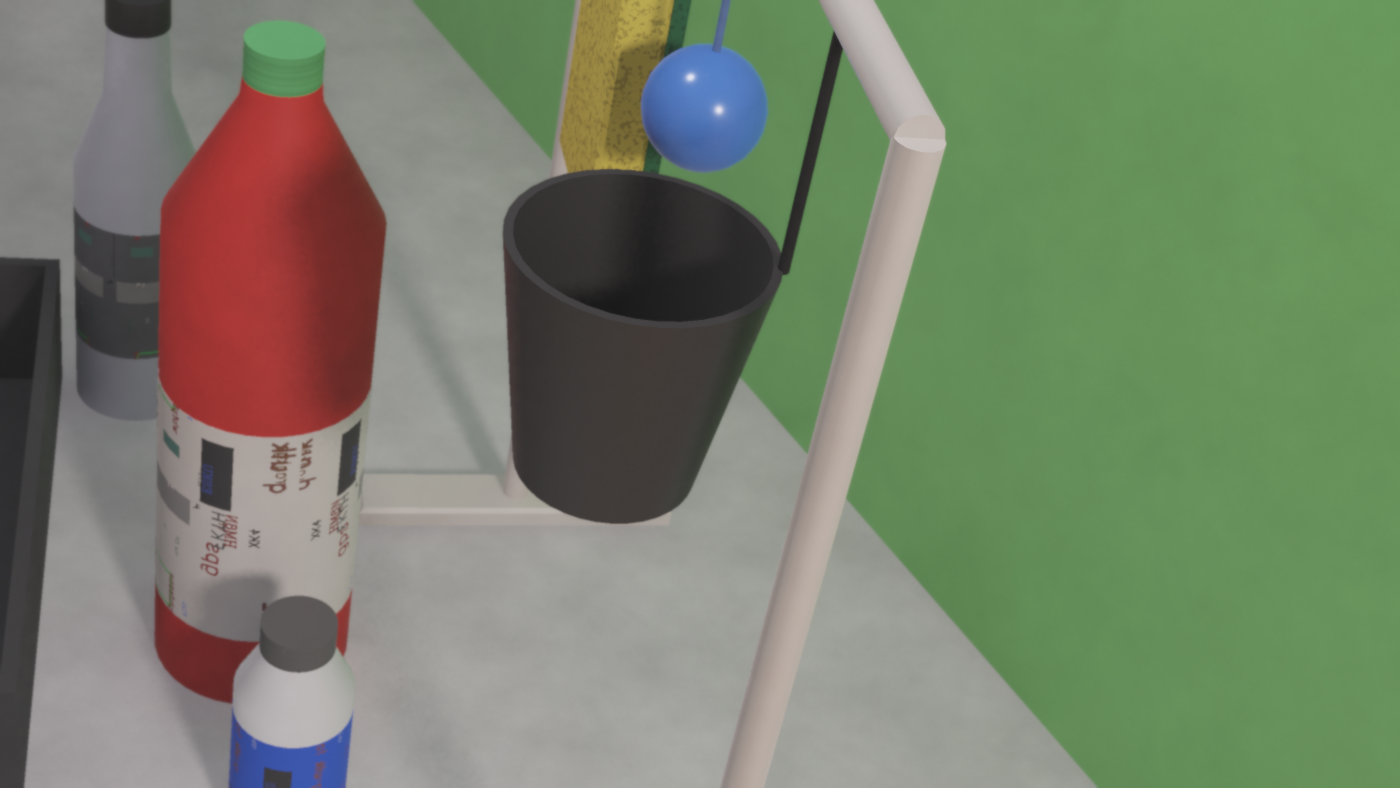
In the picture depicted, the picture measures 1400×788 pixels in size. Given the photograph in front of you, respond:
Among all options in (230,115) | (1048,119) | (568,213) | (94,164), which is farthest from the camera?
(94,164)

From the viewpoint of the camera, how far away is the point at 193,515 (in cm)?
84.0

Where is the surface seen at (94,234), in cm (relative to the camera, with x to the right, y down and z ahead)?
(-29.4, -7.8, 97.6)

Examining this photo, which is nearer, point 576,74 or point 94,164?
point 576,74

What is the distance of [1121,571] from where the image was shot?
908 mm

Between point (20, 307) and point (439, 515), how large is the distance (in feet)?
0.78

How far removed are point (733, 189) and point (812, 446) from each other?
608 millimetres

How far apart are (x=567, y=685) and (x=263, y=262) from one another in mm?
281

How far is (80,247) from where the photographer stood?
98.9 cm

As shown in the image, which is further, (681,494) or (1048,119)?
(1048,119)

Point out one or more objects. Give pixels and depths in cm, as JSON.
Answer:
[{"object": "cup", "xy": [614, 377], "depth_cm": 56.8}]

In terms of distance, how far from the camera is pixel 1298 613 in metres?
0.82

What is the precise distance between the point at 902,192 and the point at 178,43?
38.53 inches

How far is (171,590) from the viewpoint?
0.88m

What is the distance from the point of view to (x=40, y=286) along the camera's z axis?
101.5cm

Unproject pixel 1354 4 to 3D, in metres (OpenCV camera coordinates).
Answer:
(0.240, -0.143, 0.738)

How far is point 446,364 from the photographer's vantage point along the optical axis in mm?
1125

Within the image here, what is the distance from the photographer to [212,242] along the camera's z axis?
76.2cm
